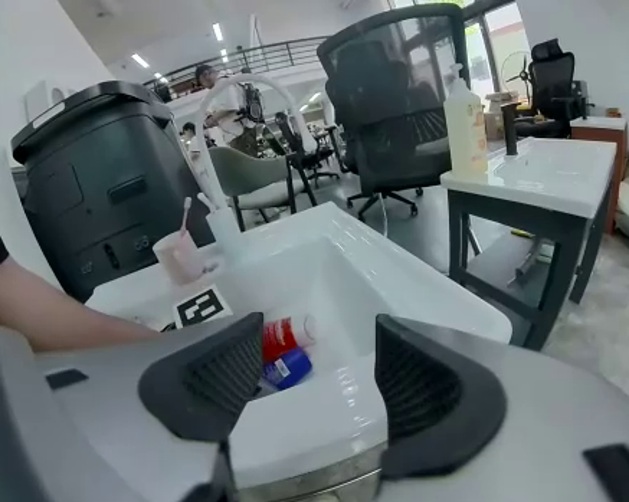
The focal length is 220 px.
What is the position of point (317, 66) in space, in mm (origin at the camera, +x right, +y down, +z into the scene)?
(52, -4776, 4460)

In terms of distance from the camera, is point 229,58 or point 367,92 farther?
point 229,58

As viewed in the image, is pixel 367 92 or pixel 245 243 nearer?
pixel 245 243

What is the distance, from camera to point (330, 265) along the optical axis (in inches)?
17.43

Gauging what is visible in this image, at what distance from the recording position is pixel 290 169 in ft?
3.425

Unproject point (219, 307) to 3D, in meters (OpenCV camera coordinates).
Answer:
(-0.109, 0.067, 0.244)

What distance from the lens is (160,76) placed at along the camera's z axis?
137.89 inches

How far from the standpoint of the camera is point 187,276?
0.416 metres

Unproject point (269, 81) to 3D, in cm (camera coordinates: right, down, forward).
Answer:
(-8.5, -30.5, 31.9)

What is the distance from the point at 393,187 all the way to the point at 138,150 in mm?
866

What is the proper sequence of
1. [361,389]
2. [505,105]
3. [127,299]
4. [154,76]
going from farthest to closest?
1. [154,76]
2. [505,105]
3. [127,299]
4. [361,389]

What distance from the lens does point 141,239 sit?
1.848 feet

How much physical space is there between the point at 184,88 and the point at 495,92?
262.97 inches

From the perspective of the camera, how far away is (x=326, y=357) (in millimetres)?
369

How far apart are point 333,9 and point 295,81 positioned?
7.848 ft

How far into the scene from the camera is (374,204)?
5.619 feet

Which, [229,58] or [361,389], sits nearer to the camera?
[361,389]

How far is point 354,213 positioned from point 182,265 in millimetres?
1496

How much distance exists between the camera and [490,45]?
2.127m

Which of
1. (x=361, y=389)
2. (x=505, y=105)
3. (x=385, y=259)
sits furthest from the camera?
(x=505, y=105)

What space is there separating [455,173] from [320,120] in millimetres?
5932

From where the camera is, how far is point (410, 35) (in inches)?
15.95

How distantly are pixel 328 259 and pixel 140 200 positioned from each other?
0.565 m
